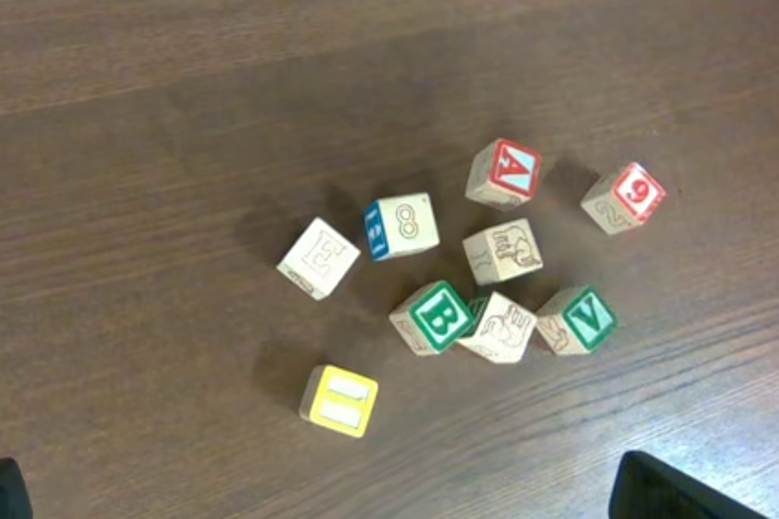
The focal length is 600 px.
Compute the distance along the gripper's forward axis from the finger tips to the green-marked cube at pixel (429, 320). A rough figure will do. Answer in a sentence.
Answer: Along where the gripper points, the separation between its tips and the green-marked cube at pixel (429, 320) is 211 millimeters.
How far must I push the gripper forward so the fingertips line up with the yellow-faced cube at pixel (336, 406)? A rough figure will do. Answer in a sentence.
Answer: The forward offset of the yellow-faced cube at pixel (336, 406) from the gripper's fingertips along the approach axis is 175 millimeters.
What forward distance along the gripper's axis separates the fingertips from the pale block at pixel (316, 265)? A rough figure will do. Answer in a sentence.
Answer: The forward offset of the pale block at pixel (316, 265) from the gripper's fingertips along the approach axis is 216 millimeters.
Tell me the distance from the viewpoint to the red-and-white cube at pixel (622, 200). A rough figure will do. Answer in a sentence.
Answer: Measured from the camera, the red-and-white cube at pixel (622, 200) is 368 millimeters away.
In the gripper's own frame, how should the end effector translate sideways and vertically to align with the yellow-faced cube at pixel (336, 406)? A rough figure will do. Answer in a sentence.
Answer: The in-plane displacement from the gripper axis to the yellow-faced cube at pixel (336, 406) amounts to 6 millimeters right and 121 millimeters down.
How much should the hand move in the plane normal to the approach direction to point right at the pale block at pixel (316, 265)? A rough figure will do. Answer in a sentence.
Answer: To line the gripper up with the pale block at pixel (316, 265) in its own frame, it should move 4 millimeters left and 60 millimeters down.
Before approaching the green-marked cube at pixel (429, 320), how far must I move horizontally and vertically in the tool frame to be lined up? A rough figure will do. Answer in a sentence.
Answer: Aligning the claw with the green-marked cube at pixel (429, 320) in the gripper's frame takes 57 millimeters right and 91 millimeters down.
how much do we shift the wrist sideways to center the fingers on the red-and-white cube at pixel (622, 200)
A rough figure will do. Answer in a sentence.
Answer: Lining my fingers up with the red-and-white cube at pixel (622, 200) takes a sideways move of 185 millimeters right.
